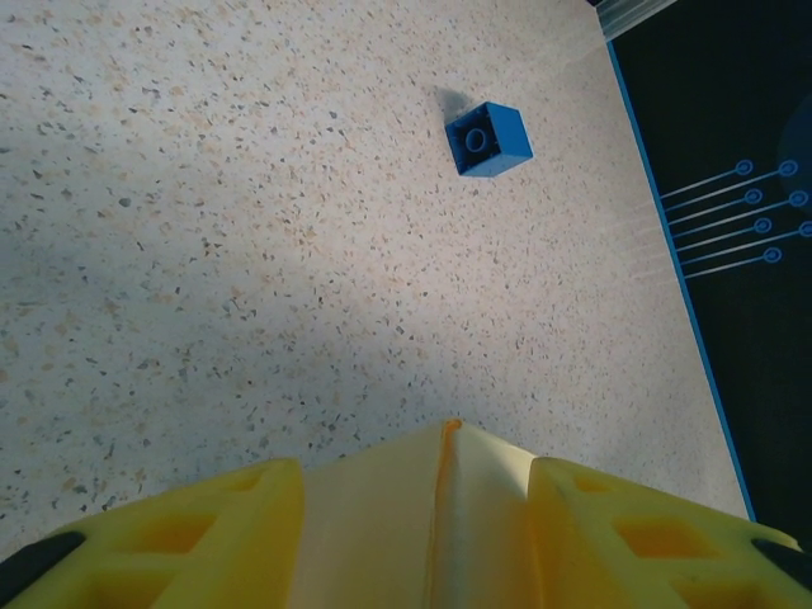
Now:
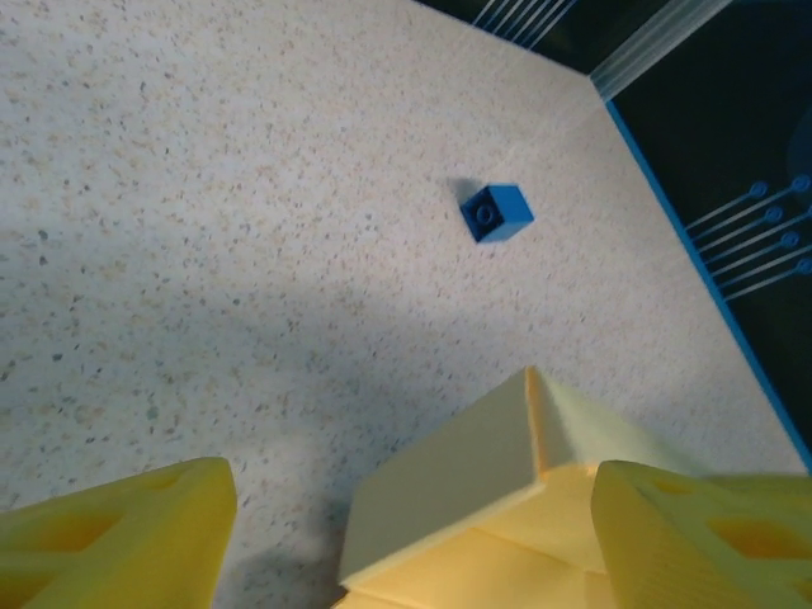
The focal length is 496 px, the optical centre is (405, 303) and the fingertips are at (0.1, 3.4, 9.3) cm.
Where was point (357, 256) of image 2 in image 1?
[311, 165]
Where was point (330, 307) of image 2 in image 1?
[269, 231]
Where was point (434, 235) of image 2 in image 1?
[412, 155]
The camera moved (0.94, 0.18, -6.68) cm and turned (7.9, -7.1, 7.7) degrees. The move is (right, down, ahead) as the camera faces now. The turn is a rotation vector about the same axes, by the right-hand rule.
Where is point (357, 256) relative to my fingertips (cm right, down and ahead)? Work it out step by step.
In image 1: (311, 165)
Lens distortion: small
Without the rotation = (311, 165) rotated by (-7.9, 7.1, -7.7) degrees = (363, 247)
Parallax in y = 247 - 256 = -9 px, too small to triangulate
Depth ≈ 29.1 cm
Right of the camera = (x - centre x) · depth / focal length = (357 - 405) · 29.1 / 496 = -2.8 cm
Down from the camera = (y - centre y) · depth / focal length = (256 - 303) · 29.1 / 496 = -2.8 cm
From the fingertips = (right, down, depth) - fingertips = (-2.8, -2.8, 29.1) - (0.1, 3.4, 9.3) = (-2.9, -6.2, 19.8) cm
Would closing now pinch that exact spot? no
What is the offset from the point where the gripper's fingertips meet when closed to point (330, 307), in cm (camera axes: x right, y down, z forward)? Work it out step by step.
In image 1: (269, 231)
Lens distortion: small
Without the rotation = (269, 231) rotated by (-7.9, 7.1, -7.7) degrees = (330, 315)
Parallax in y = 315 - 307 = 8 px, too small to triangulate
Depth ≈ 26.4 cm
Right of the camera = (x - centre x) · depth / focal length = (330 - 405) · 26.4 / 496 = -4.0 cm
Down from the camera = (y - centre y) · depth / focal length = (307 - 303) · 26.4 / 496 = 0.2 cm
From the fingertips = (right, down, depth) - fingertips = (-4.0, 0.2, 26.4) - (0.1, 3.4, 9.3) = (-4.1, -3.2, 17.1) cm
Would closing now pinch that exact spot? no
